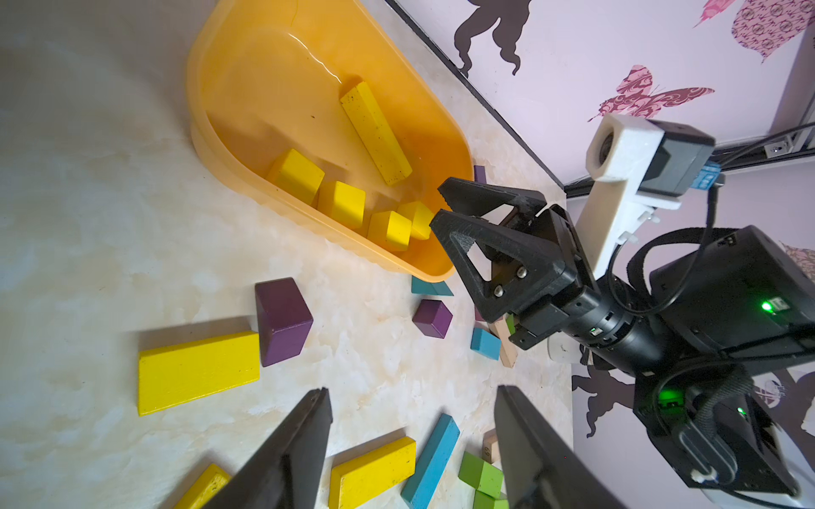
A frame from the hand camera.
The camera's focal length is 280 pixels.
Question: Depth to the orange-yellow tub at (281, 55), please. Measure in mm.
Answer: approximately 231 mm

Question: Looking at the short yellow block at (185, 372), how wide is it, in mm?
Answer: approximately 32 mm

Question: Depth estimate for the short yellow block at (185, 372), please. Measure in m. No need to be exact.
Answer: approximately 0.17 m

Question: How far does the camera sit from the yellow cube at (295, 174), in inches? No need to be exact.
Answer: approximately 8 in

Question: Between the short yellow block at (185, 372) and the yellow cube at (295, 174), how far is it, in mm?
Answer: approximately 133 mm

